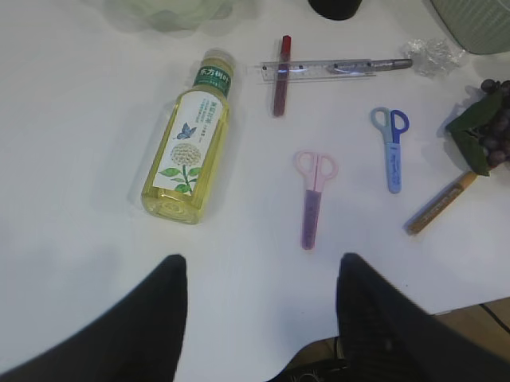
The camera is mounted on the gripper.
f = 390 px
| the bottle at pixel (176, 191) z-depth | 364 millimeters |
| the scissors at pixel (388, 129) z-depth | 514 millimeters |
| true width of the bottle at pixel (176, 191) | 59 millimeters |
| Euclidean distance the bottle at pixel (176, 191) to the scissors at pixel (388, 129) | 299 millimeters |
